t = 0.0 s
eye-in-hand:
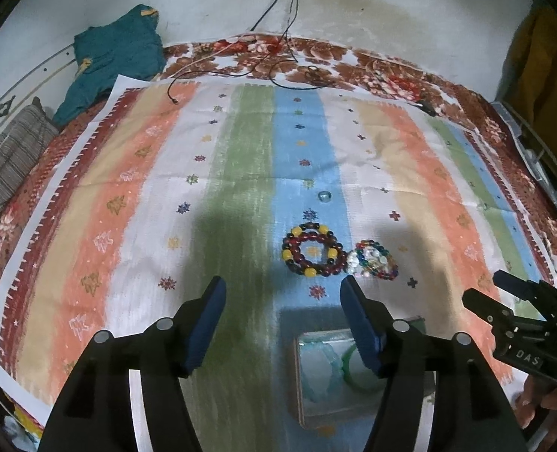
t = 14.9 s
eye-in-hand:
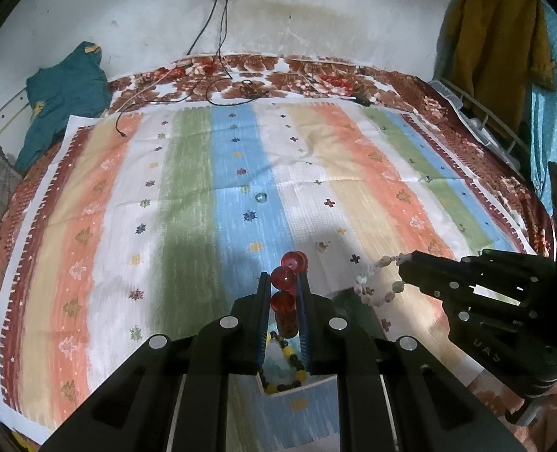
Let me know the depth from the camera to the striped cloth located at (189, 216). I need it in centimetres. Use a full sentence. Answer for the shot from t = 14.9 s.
As far as I can tell, the striped cloth located at (189, 216) is 36 centimetres from the camera.

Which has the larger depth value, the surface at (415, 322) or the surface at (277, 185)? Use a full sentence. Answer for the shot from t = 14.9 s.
Of the surface at (415, 322) and the surface at (277, 185), the more remote from the camera is the surface at (277, 185).

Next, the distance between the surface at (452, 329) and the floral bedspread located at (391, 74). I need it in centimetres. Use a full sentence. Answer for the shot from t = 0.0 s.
The estimated distance from the floral bedspread located at (391, 74) to the surface at (452, 329) is 88 centimetres.

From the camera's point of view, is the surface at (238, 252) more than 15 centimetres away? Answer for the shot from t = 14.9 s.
Yes

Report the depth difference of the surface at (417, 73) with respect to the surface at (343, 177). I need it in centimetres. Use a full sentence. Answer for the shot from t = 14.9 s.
From the camera, the surface at (417, 73) is more distant than the surface at (343, 177) by 47 centimetres.

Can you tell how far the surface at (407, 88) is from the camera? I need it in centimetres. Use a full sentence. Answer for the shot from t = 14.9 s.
The range from the camera to the surface at (407, 88) is 86 centimetres.

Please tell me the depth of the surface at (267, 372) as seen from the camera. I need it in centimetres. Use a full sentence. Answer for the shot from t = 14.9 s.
Relative to the camera, the surface at (267, 372) sits at a depth of 23 centimetres.

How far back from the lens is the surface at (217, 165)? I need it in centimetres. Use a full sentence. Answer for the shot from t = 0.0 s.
Along the camera's viewing axis, the surface at (217, 165) is 38 centimetres out.

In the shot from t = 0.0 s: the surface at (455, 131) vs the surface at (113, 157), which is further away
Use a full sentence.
For the surface at (455, 131) versus the surface at (113, 157), the deeper object is the surface at (455, 131).

